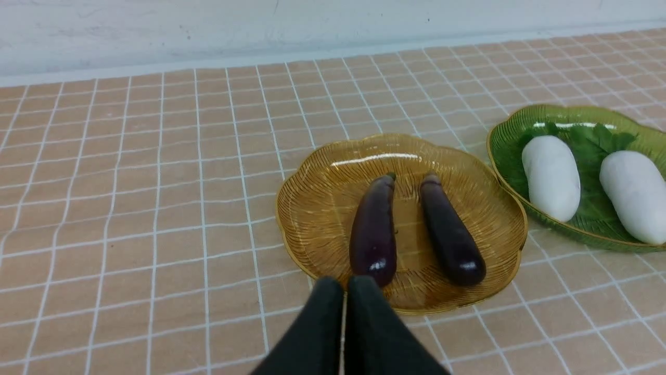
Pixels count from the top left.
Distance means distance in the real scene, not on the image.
Distance (pixel 168,37, pixel 165,292)	447 millimetres
camera range to pixel 0,170	559 millimetres
pixel 64,108 distance from viewpoint	658 millimetres
depth at pixel 209,81	714 millimetres
